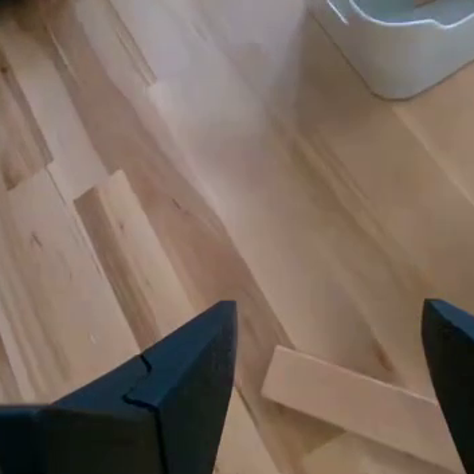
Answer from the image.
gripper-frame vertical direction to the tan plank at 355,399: down
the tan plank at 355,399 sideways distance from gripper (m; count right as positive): +0.024
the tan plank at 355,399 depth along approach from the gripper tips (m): 0.104
